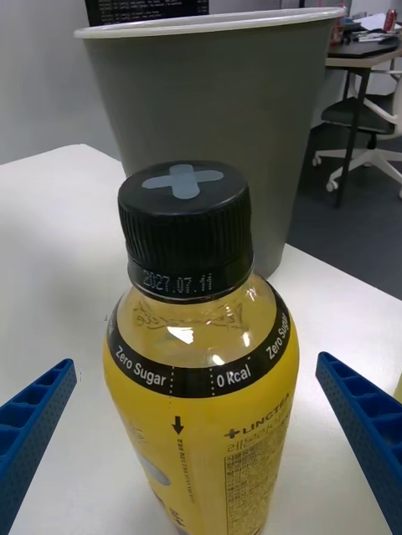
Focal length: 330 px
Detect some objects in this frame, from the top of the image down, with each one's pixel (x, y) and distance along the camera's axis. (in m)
- desk: [361, 66], 1.465 m
- gray paper cup: [239, 90], 0.210 m
- office chair: [380, 117], 1.731 m
- desk: [63, 265], 0.404 m
- yellow tea bottle: [201, 351], 0.083 m

